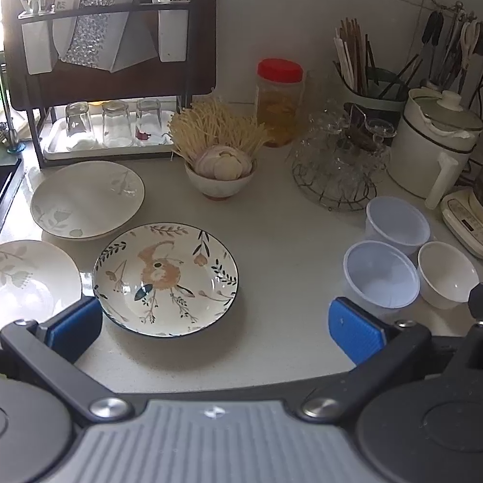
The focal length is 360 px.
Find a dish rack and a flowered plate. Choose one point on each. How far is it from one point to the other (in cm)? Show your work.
Dish rack: at (72, 12), depth ~ 46.1 cm
Flowered plate: at (165, 278), depth ~ 47.3 cm
Gap across the image ~ 42.7 cm
Depth gap = 47.3 - 46.1 = 1.2 cm
Straight-line distance = sqrt(gap across the image**2 + depth gap**2) = sqrt(42.7**2 + 1.2**2) = 42.7 cm
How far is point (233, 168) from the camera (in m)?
0.541
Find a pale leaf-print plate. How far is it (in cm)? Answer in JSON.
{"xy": [17, 283], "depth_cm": 44.0}
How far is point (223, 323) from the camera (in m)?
0.441
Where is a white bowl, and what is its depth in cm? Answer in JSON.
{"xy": [449, 274], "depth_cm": 50.8}
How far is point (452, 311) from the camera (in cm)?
46.8
